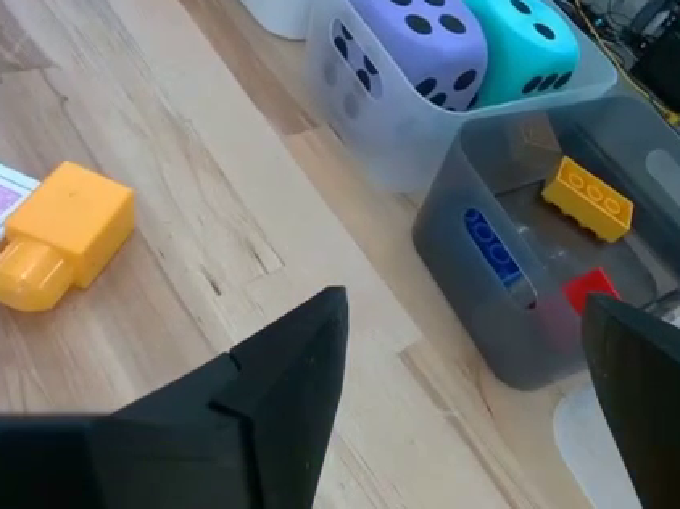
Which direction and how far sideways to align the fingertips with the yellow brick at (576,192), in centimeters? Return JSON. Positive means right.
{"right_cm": 9.9}
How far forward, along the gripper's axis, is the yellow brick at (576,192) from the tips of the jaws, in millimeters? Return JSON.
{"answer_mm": 258}
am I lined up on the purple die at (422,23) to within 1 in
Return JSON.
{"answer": false}
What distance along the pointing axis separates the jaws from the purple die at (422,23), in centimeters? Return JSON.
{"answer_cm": 23.1}
